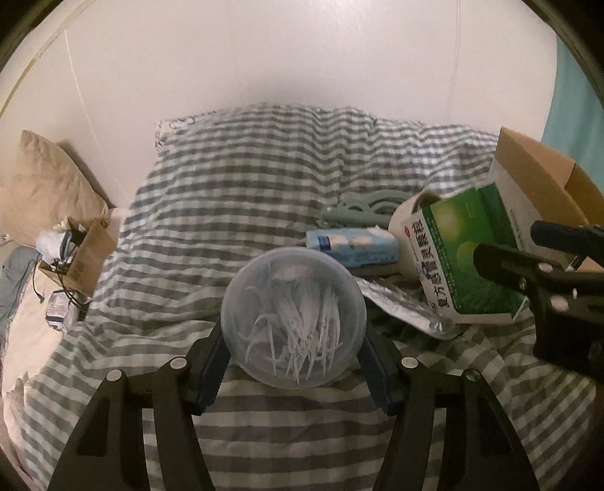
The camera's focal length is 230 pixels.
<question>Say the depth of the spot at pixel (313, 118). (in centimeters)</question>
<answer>28.4 centimeters</answer>
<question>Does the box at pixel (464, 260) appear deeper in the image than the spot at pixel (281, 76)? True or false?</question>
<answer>false</answer>
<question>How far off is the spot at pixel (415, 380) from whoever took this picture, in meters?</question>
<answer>0.064 meters</answer>
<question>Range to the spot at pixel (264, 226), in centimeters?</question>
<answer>23.0 centimeters</answer>
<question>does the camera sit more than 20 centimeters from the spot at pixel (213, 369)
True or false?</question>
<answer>false</answer>
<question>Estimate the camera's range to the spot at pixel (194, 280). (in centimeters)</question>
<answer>19.0 centimeters</answer>
